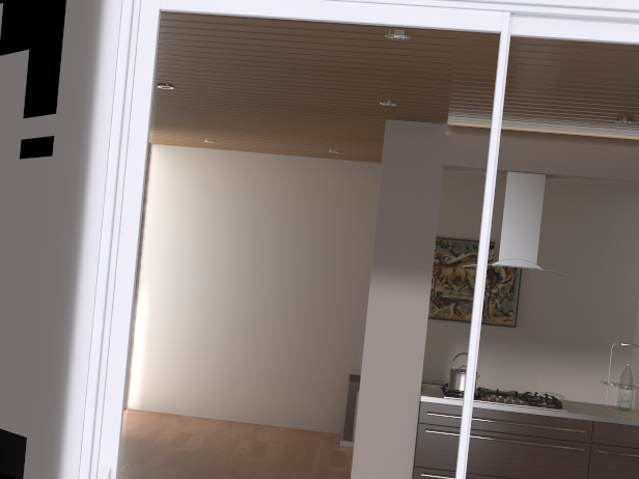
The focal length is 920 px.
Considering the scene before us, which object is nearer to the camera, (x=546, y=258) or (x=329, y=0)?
(x=329, y=0)

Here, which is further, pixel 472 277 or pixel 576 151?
pixel 472 277

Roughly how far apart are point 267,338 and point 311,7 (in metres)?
6.60

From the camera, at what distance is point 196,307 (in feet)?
30.1

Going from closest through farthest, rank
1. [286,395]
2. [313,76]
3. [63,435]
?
[63,435] < [313,76] < [286,395]

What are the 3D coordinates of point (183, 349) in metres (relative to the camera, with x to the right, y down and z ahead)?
(-1.38, 1.12, 9.19)

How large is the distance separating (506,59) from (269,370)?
264 inches

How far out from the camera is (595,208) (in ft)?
29.6

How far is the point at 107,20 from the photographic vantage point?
9.12 feet

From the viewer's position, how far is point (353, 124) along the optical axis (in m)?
6.58

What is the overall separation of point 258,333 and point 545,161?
3939mm

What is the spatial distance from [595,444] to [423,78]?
280 centimetres

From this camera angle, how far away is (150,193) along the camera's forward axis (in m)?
9.23

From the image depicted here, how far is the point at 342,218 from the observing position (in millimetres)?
9128

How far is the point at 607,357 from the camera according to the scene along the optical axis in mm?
8976

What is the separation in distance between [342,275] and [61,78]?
647cm

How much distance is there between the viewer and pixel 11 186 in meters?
2.79

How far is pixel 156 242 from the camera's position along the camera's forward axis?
30.2ft

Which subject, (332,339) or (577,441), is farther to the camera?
(332,339)

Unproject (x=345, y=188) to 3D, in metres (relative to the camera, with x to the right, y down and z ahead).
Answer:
(0.26, -0.50, 9.13)

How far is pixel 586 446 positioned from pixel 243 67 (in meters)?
3.29

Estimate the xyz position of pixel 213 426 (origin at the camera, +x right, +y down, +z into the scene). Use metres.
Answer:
(-1.02, 1.81, 8.77)

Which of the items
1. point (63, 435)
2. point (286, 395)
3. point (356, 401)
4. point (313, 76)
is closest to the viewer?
point (63, 435)
